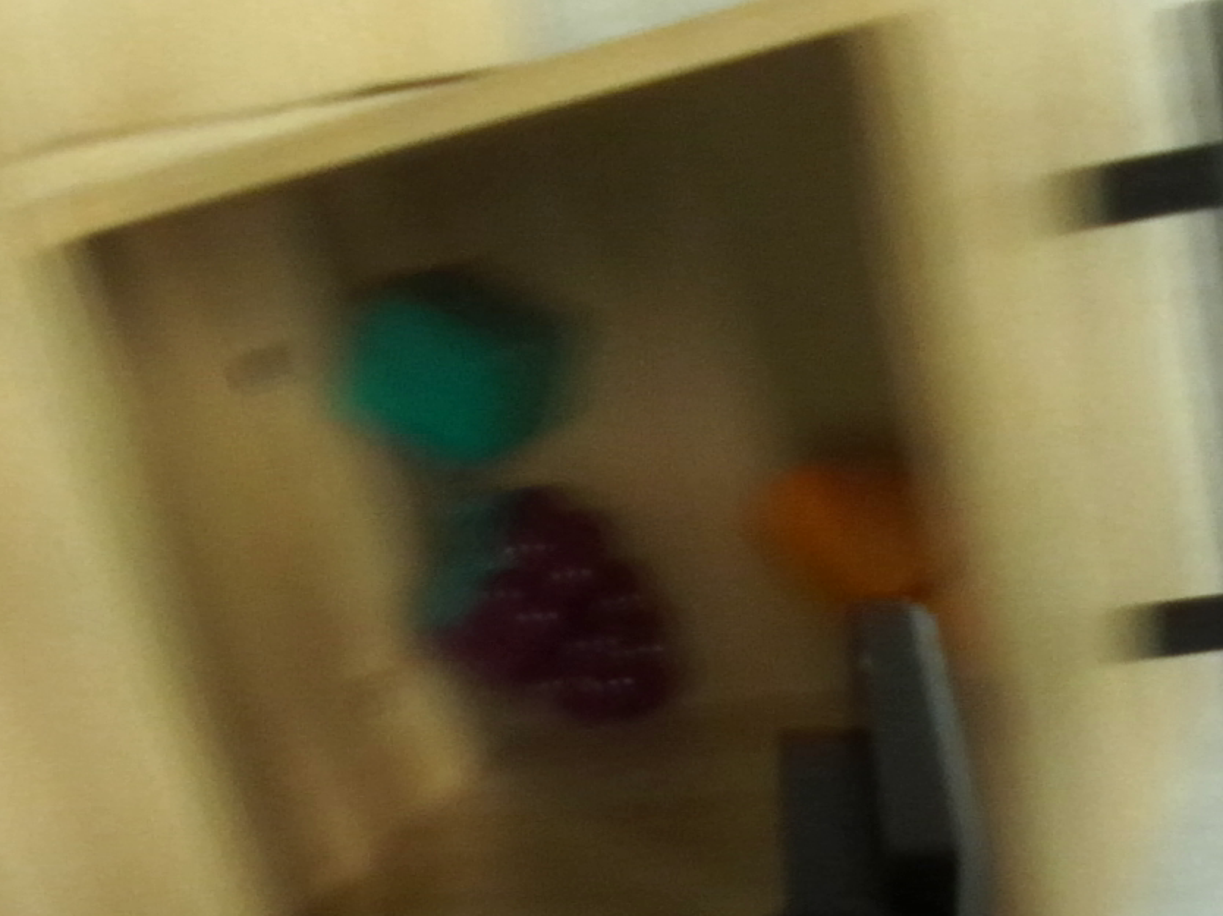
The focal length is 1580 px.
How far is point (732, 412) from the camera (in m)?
0.369
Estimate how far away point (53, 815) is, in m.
0.275
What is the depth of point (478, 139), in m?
0.361
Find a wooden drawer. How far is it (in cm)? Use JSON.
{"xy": [1046, 414], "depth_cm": 21.9}
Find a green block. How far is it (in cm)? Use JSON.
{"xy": [450, 367], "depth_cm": 34.6}
